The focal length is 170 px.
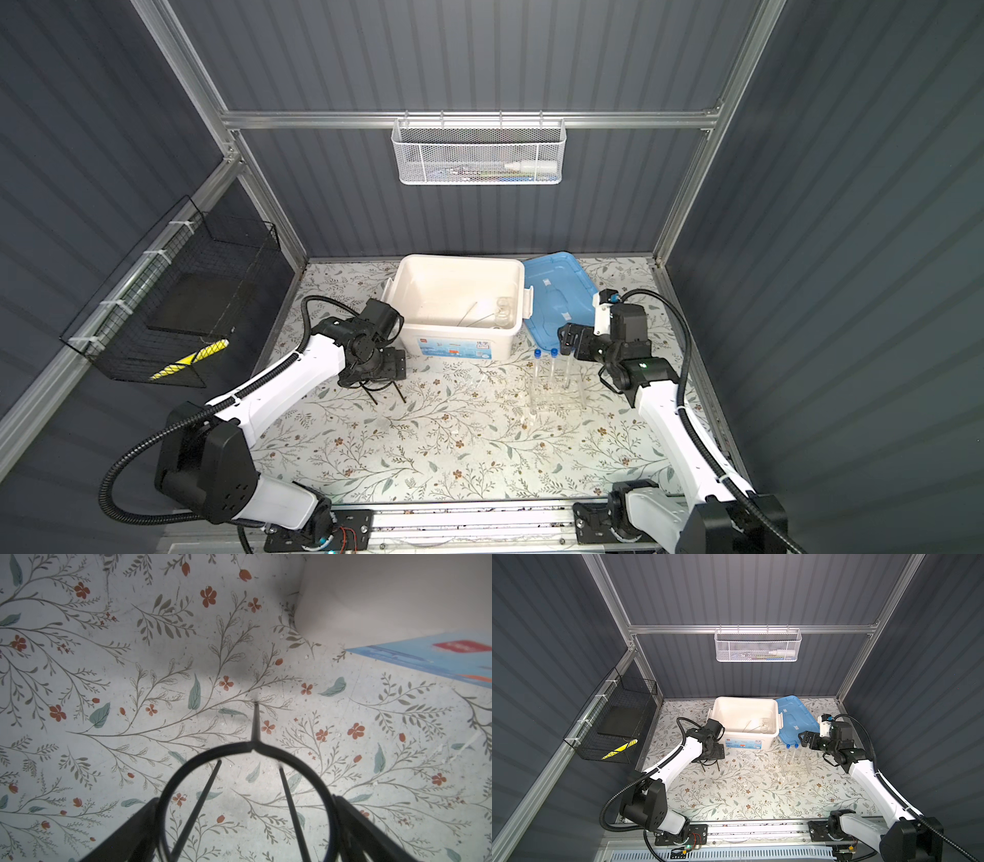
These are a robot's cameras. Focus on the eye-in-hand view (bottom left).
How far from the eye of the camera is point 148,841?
0.082m

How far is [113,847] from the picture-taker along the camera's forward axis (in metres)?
0.062

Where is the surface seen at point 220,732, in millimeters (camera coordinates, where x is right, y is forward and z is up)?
(-28, 189, -25)

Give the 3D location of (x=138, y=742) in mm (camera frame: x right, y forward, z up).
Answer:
(-122, 195, -36)

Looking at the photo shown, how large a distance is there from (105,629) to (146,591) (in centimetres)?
5.7

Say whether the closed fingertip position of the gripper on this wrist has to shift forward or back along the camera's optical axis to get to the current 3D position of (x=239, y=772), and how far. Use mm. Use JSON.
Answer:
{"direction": "forward", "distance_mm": 102}

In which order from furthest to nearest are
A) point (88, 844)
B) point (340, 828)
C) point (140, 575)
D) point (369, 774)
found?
point (88, 844), point (369, 774), point (140, 575), point (340, 828)

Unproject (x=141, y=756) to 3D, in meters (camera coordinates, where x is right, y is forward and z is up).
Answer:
(-0.121, 0.198, -0.052)

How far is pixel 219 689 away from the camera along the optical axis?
18.2 centimetres

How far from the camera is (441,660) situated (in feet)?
0.338

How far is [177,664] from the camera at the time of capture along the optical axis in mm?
179

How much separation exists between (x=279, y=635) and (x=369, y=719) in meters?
0.124

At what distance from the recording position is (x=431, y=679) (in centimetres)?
17.1

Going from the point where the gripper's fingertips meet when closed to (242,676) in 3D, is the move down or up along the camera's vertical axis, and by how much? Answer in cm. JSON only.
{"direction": "up", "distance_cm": 8.2}

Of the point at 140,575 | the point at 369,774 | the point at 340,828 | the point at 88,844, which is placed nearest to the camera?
the point at 340,828

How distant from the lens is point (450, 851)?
20.0 cm

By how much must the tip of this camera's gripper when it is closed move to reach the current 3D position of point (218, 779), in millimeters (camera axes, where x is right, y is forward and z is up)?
(-31, 104, -25)

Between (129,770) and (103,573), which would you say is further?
(129,770)

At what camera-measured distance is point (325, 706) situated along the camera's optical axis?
18.0 cm

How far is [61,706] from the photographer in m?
0.192

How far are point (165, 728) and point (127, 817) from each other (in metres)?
0.121

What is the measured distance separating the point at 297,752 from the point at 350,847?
4.34 inches

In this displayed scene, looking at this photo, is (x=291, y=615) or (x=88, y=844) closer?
(x=291, y=615)

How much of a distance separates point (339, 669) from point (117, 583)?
0.234 m

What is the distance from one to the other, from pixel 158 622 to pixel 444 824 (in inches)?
14.73

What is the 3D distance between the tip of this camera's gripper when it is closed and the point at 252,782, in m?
0.107
